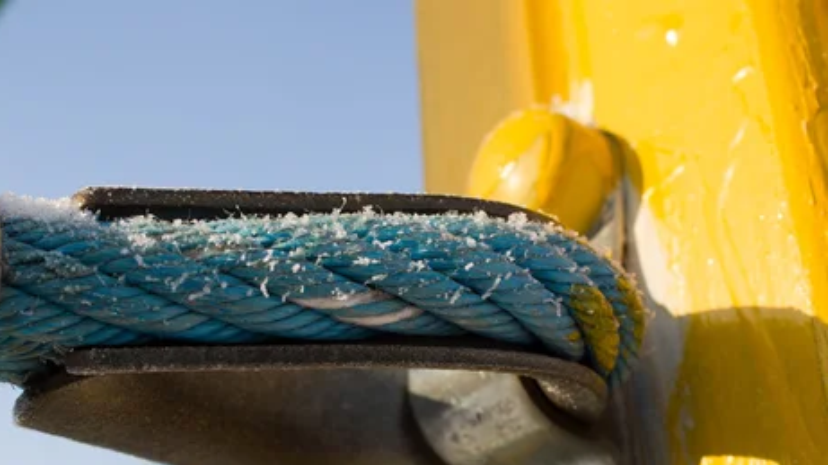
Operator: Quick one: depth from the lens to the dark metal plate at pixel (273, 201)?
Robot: 8.1 in
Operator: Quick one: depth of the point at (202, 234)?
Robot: 7.8 in
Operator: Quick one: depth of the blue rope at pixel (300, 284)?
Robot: 7.7 in
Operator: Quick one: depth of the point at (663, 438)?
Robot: 9.0 in
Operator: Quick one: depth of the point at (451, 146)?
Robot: 10.9 in
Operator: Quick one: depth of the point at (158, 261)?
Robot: 7.6 in
